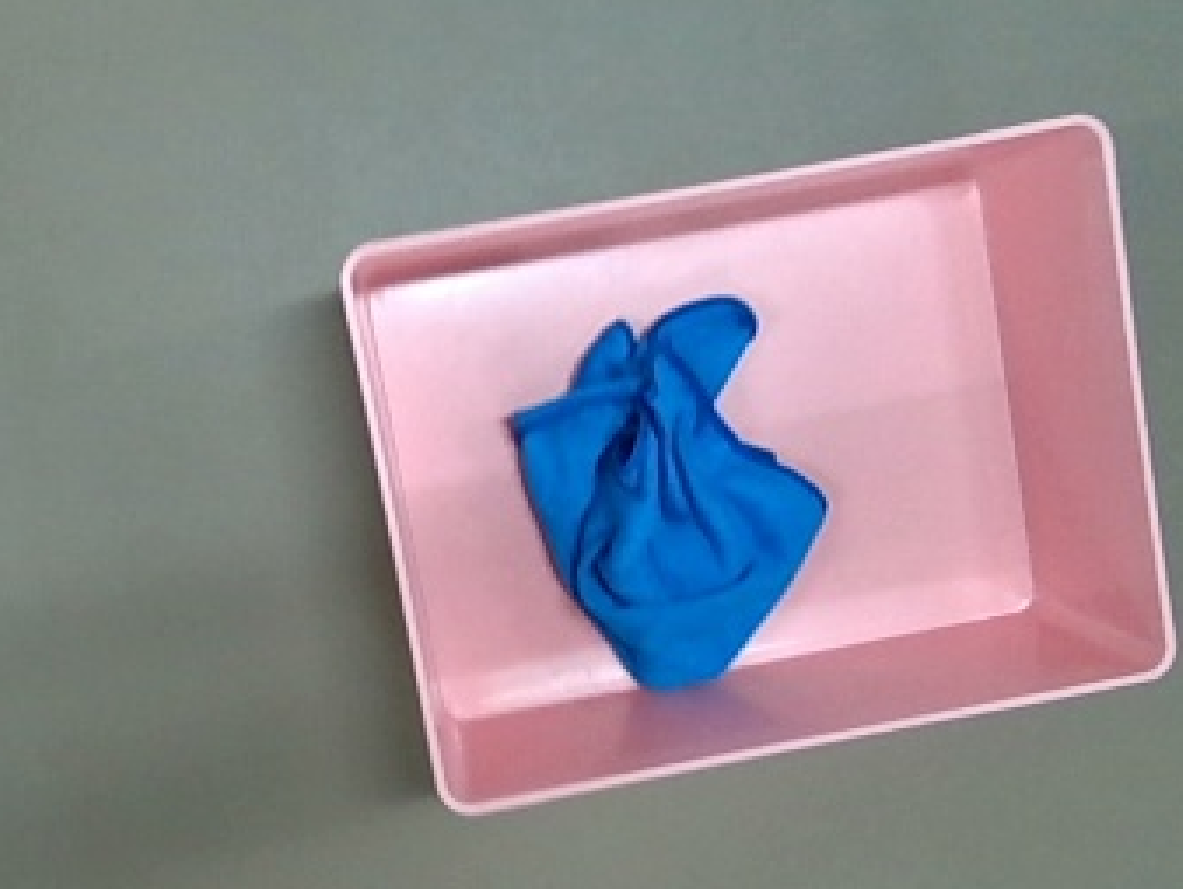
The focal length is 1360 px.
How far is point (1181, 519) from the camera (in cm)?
66.5
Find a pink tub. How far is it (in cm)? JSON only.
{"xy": [1072, 418], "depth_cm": 60.9}
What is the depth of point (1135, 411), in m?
0.57
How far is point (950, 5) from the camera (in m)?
0.64
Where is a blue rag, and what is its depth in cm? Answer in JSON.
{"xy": [670, 505], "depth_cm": 62.8}
